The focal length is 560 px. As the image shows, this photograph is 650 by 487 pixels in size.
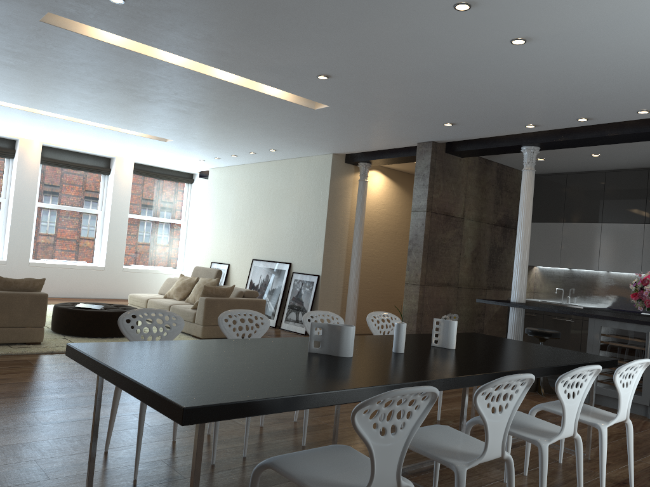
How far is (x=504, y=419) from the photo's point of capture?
249 cm

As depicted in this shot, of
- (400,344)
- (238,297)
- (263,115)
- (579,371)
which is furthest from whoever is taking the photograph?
(238,297)

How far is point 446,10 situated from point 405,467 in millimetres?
2984

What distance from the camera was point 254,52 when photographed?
4.94m

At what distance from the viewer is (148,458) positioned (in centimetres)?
326

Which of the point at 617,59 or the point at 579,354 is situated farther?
the point at 617,59

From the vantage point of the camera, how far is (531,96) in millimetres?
5435

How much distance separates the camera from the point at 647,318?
601 cm

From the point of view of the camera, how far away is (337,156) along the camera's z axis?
30.5 ft

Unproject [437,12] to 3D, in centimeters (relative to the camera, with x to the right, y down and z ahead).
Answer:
(77, -158, 385)

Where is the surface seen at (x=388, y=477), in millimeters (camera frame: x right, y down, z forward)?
(228, 837, 2010)

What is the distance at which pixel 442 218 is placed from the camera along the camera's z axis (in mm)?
7892

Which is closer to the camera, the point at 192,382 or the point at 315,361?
the point at 192,382

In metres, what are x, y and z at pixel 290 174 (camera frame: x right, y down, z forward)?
(-0.62, -1.24, 10.04)

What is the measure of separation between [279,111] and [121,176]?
636cm

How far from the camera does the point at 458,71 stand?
4948 mm

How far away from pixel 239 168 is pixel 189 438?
8198mm

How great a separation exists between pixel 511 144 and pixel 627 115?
1.54m

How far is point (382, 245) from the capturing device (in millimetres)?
10089

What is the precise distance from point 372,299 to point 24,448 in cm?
720

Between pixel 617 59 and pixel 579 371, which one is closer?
pixel 579 371

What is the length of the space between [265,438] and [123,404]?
1.24 m

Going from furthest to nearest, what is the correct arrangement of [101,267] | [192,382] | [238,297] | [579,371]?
[101,267] > [238,297] > [579,371] > [192,382]
